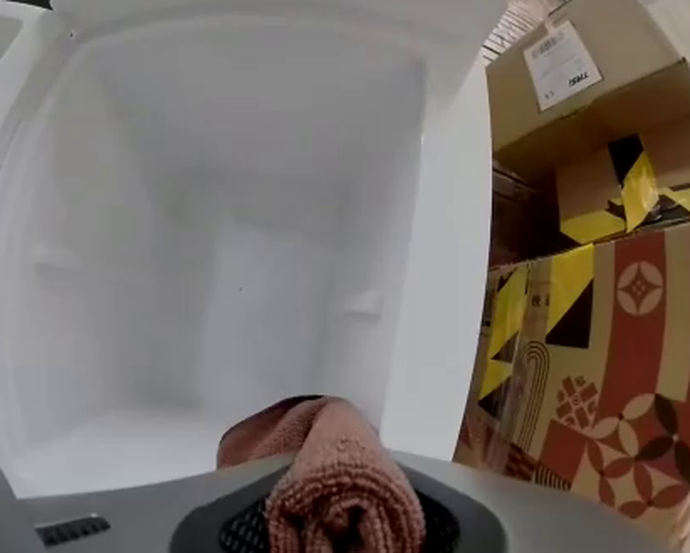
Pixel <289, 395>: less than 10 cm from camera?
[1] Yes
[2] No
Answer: [2] No
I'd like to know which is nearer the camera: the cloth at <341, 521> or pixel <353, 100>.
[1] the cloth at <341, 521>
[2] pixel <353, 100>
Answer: [1] the cloth at <341, 521>
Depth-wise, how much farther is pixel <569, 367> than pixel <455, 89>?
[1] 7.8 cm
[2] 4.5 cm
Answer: [2] 4.5 cm
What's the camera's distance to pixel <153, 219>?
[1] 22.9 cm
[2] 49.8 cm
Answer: [1] 22.9 cm
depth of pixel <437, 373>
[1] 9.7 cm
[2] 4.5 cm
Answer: [1] 9.7 cm
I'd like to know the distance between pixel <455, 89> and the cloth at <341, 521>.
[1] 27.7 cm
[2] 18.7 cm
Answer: [2] 18.7 cm
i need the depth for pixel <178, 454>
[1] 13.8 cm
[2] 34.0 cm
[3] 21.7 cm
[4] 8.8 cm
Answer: [3] 21.7 cm
